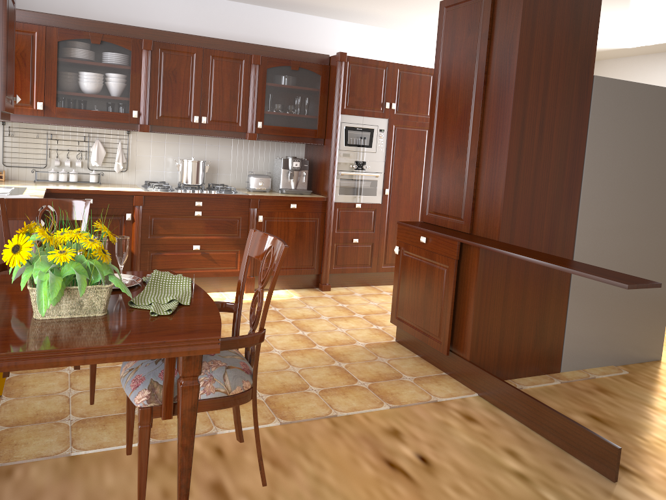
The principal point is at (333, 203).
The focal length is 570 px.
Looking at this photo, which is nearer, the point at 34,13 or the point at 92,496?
the point at 92,496

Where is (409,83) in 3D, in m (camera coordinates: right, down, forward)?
(0.69, -1.08, 5.19)

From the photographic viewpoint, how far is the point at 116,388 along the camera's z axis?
279 centimetres

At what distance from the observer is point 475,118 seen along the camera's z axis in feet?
10.8

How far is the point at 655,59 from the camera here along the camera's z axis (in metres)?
5.93

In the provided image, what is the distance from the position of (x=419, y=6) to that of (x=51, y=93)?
2917 millimetres

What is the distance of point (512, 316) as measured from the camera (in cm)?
322

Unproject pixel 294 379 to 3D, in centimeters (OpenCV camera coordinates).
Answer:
(-20, 93, 305)

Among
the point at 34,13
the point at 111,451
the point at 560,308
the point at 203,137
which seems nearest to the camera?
the point at 111,451

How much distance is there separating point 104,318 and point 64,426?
4.05ft

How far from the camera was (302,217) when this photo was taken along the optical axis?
16.1 ft

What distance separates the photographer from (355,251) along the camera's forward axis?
5.15m

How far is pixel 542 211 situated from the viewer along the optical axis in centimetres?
322

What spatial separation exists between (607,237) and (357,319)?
5.82ft

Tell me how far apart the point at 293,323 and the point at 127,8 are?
9.40ft

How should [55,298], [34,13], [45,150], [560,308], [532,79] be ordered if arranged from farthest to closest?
[45,150] > [34,13] > [560,308] > [532,79] > [55,298]

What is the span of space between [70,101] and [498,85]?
2984mm

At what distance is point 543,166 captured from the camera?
3.18 m

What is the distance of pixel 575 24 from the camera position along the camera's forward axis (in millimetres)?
3160

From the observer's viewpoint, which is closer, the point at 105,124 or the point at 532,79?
the point at 532,79

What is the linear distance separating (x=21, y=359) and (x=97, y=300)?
0.28 metres

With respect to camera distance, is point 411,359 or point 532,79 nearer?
point 532,79

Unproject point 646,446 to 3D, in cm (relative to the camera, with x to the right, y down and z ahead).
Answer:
(143, 110, 261)
